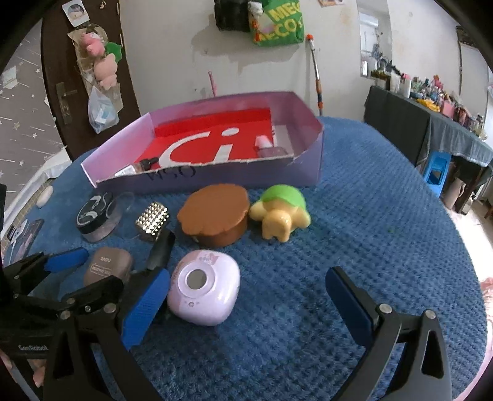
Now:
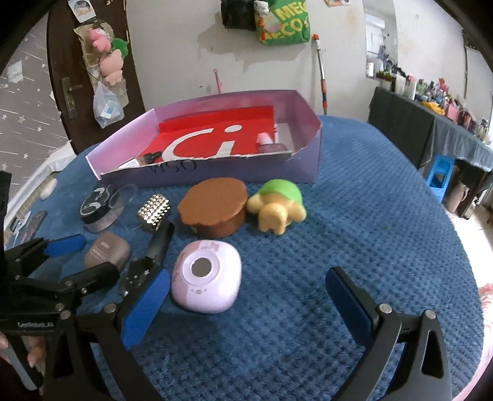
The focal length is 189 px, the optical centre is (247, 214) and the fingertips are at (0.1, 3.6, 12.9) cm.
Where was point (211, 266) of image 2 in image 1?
[206, 278]
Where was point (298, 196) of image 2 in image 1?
[302, 201]
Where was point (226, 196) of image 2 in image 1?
[228, 203]
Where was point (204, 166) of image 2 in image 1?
[203, 172]
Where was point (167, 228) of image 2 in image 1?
[167, 237]
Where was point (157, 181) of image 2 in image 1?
[155, 188]
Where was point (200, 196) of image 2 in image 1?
[201, 204]
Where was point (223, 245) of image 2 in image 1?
[222, 255]
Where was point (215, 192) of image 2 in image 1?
[216, 199]
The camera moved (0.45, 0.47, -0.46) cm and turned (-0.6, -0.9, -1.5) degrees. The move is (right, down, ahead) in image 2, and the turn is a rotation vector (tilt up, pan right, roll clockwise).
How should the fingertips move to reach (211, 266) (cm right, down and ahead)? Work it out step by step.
Same point in image 1: (206, 278)
Lens distortion: small
With the camera's turn undone = (206, 278) rotated by (0.6, 0.9, 1.5) degrees = (208, 275)
Disparity in y = 275 - 266 = 9 px, too small to triangulate
Estimated depth ≈ 11.3 cm
Right of the camera ≈ -2.2 cm
Down from the camera ≈ 3.3 cm
Offset = (right, down, depth) - fingertips = (-2.2, 3.3, 11.3) - (0.1, 3.6, 12.9) = (-2.3, -0.3, -1.6) cm
Between the fingers? maybe
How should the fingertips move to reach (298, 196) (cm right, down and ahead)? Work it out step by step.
Same point in image 1: (302, 201)
Lens distortion: small
With the camera's turn undone = (302, 201) rotated by (0.6, 0.9, 1.5) degrees = (306, 200)
Disparity in x = 306 - 298 = 8 px, too small to triangulate
Estimated depth ≈ 14.8 cm
Right of the camera ≈ 4.2 cm
Down from the camera ≈ -1.5 cm
Offset = (right, down, depth) - fingertips = (4.2, -1.5, 14.8) - (0.1, 3.6, 12.9) = (4.1, -5.1, 1.9) cm
Between the fingers? no
